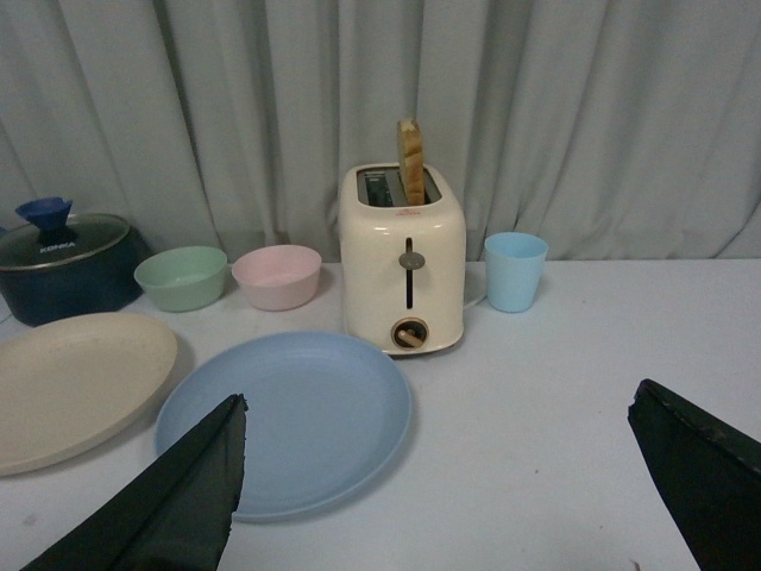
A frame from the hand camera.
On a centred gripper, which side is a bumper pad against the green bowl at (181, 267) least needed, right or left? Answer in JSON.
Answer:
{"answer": "right"}
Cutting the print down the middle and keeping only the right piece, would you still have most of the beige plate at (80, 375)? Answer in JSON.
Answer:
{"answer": "no"}
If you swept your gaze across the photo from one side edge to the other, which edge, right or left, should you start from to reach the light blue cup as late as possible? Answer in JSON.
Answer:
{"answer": "left"}
